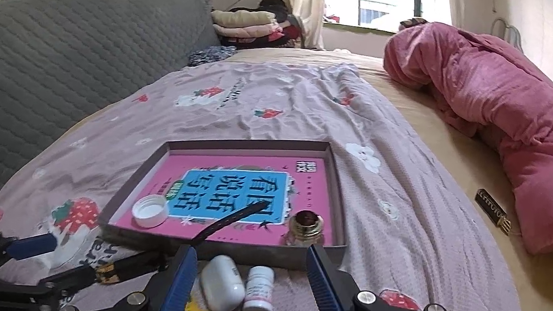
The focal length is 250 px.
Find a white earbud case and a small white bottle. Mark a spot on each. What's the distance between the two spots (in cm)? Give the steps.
White earbud case: at (221, 287), depth ≈ 21.7 cm
Small white bottle: at (260, 289), depth ≈ 21.4 cm
Difference across the image ≈ 3.6 cm
Depth difference = 21.7 − 21.4 = 0.3 cm
Total distance = √(difference across the image² + depth difference²) = √(3.6² + 0.3²) = 3.6 cm
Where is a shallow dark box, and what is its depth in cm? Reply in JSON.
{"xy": [215, 146], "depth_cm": 43.5}
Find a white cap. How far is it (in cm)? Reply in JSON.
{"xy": [151, 211], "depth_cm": 31.3}
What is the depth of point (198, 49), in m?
1.44
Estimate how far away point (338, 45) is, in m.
2.42
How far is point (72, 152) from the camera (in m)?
0.48
